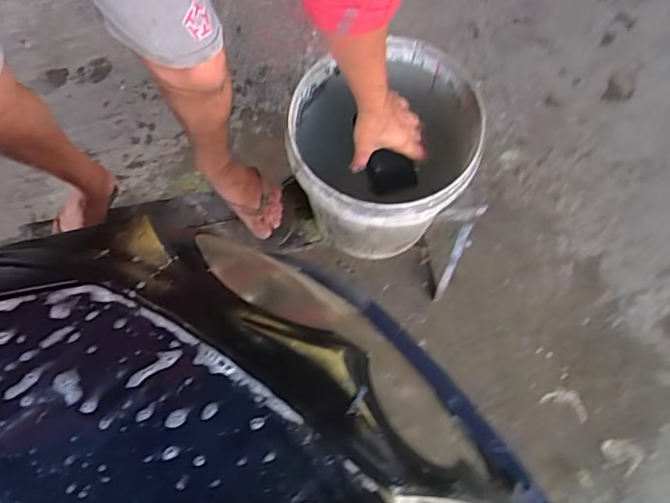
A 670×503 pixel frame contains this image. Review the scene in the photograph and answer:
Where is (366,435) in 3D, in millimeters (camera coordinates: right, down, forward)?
(24, 138, 369)

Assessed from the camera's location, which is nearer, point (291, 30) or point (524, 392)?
point (524, 392)

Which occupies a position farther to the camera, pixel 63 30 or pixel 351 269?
pixel 63 30

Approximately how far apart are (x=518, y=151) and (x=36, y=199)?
63.42 inches

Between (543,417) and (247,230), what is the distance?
102.2cm

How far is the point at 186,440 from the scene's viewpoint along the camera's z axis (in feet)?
1.025

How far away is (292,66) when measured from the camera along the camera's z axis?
1.798 metres

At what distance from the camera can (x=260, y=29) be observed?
1824 mm

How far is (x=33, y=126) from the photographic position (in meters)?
0.761

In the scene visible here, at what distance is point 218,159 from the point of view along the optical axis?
3.311 feet

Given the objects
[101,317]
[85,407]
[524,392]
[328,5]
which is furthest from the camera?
[524,392]

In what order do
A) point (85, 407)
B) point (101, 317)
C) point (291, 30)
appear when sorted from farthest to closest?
point (291, 30)
point (101, 317)
point (85, 407)

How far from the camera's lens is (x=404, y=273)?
151.4 cm

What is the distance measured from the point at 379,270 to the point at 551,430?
0.670 meters

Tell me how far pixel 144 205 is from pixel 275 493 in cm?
85.9

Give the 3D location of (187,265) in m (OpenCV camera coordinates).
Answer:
(-0.119, 0.011, 0.395)

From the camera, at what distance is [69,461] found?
0.953 ft

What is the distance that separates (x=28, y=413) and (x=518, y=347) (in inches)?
55.55

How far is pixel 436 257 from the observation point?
1525mm

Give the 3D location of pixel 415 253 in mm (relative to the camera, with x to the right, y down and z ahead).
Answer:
(250, 5, 1531)

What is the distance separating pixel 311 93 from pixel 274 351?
0.555 m

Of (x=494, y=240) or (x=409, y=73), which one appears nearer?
(x=409, y=73)

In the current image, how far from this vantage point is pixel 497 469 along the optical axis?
0.505 m
